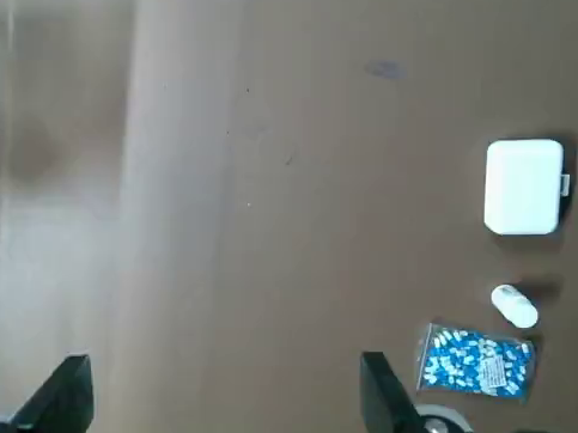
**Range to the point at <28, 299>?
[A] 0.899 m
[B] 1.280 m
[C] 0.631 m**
C

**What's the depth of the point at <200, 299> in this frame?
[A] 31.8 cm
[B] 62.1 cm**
B

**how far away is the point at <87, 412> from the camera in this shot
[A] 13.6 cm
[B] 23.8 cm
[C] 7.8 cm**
A

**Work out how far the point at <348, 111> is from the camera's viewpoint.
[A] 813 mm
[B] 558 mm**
B

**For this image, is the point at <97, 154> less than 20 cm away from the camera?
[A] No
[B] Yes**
A

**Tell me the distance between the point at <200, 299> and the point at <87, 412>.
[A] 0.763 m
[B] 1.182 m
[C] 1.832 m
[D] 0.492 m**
D

